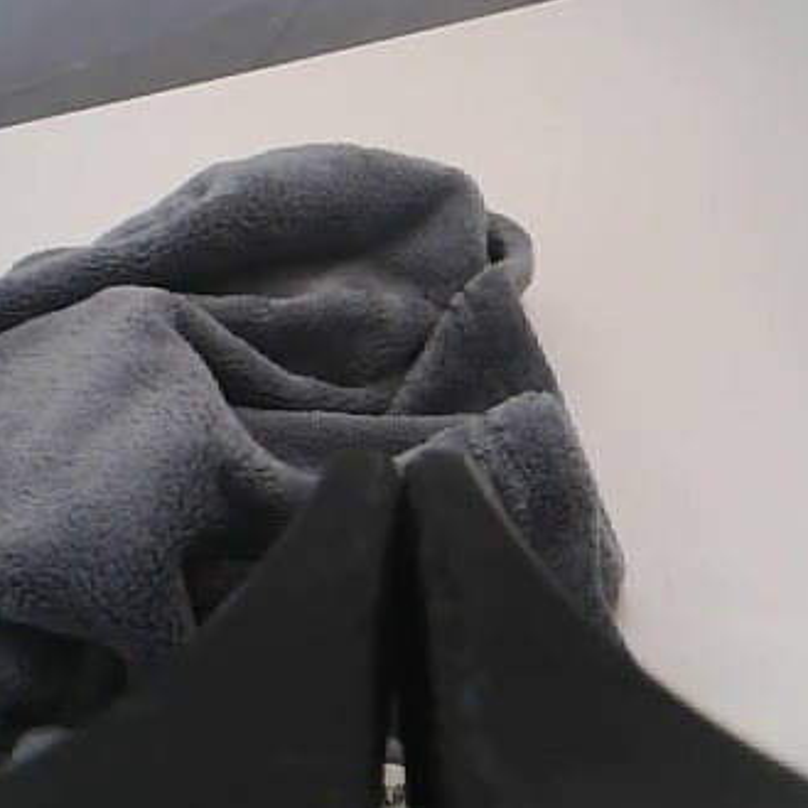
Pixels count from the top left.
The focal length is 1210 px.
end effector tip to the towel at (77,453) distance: 0.122 metres.
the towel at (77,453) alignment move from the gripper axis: Left 0.058 metres, down 0.039 metres.
